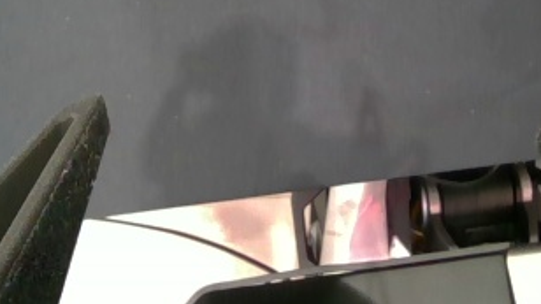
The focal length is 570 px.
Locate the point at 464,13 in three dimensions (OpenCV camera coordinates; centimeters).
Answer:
(10.5, -7.5, 30.4)

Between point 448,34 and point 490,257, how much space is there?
15.9cm

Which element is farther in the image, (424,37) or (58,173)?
(424,37)

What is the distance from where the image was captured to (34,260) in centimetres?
8.6

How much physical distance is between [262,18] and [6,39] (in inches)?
5.25

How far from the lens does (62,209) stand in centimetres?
9.9

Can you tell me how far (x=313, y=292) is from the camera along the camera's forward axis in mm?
381

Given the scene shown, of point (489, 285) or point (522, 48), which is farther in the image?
point (489, 285)

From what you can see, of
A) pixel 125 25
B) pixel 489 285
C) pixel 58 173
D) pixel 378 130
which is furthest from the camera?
pixel 489 285

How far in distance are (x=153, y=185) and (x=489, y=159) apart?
0.622 feet

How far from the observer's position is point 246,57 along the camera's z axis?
30.3 centimetres

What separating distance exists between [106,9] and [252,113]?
3.67 inches

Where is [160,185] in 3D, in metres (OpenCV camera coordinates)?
(-0.061, 0.018, 0.316)

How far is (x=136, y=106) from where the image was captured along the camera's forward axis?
306mm

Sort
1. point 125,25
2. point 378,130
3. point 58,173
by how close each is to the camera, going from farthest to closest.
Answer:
point 378,130 → point 125,25 → point 58,173

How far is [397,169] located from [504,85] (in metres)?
0.076

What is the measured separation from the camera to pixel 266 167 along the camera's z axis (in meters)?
0.317

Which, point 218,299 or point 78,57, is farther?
point 218,299

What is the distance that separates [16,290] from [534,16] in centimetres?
30.4

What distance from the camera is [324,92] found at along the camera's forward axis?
31.0 centimetres

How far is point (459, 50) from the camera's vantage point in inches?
12.15

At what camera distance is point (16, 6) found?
0.952 ft

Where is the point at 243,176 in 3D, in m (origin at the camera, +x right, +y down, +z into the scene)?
(-0.015, 0.013, 0.317)
